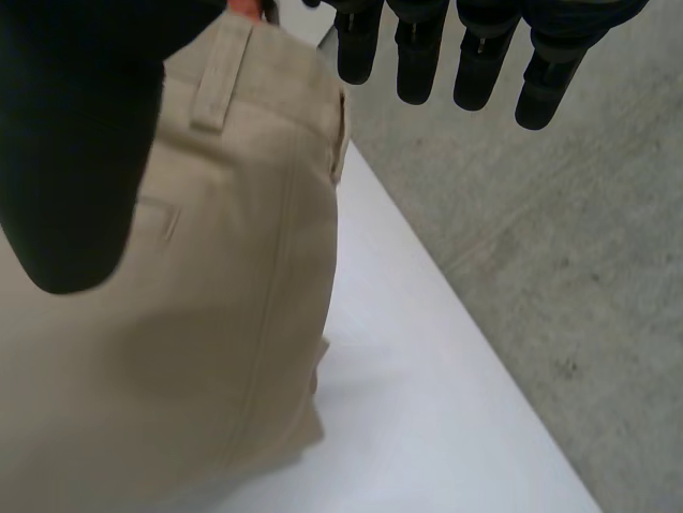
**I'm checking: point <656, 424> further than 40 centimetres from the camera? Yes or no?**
yes

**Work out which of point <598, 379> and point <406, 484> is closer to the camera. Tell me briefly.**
Going with point <406, 484>.

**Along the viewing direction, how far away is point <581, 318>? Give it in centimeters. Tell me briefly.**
Somewhere near 55.0 centimetres.

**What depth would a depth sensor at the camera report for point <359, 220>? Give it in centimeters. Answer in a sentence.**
That's 60.5 centimetres.

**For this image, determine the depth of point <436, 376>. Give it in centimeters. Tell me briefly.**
Approximately 47.1 centimetres.

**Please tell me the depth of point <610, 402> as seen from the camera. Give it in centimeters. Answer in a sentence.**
I'd say 52.1 centimetres.

